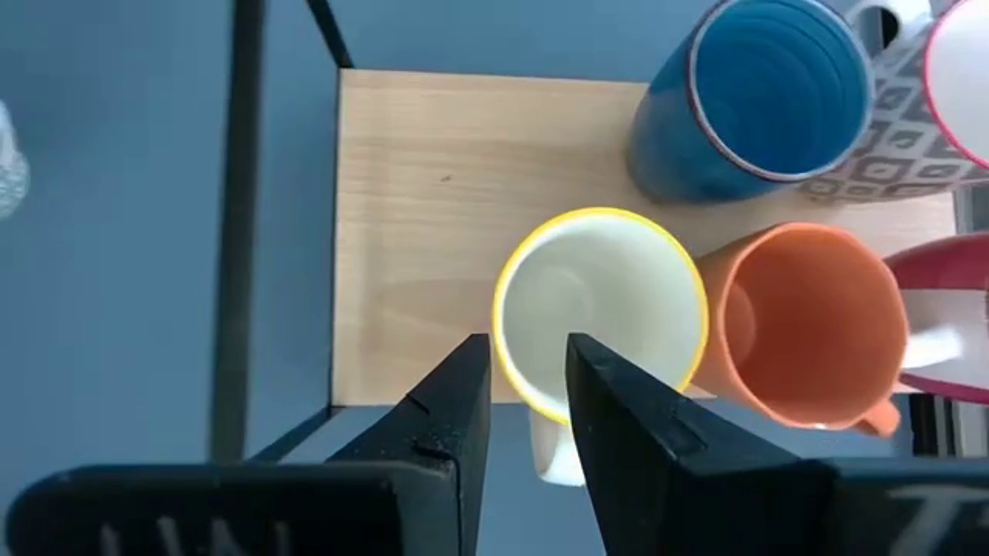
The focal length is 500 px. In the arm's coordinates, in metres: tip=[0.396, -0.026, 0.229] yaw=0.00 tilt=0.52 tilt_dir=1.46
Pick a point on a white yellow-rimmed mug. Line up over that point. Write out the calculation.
White yellow-rimmed mug: at (600, 315)
Spot straight below the gripper: (484, 360)
Offset right in the picture ≈ 0.062 m
Offset up in the picture ≈ 0.026 m
Picture right, in the arm's axes = (cos(yaw), sin(yaw)) = (cos(0.00), sin(0.00)) = (1.000, 0.000)
Picture up, in the arm's axes = (-sin(yaw), cos(yaw)) = (0.000, 1.000)
Move = offset right * picture right + offset up * picture up = 0.062 * (1.000, 0.000) + 0.026 * (0.000, 1.000) = (0.062, 0.026) m
New position = tip + move = (0.396, -0.026) + (0.062, 0.026) = (0.458, 0.000) m
Length of the move = sqrt(0.062^2 + 0.026^2) = 0.067 m
Lined up to begin with (within 0.02 m)? 0.067 >= 0.02, so no
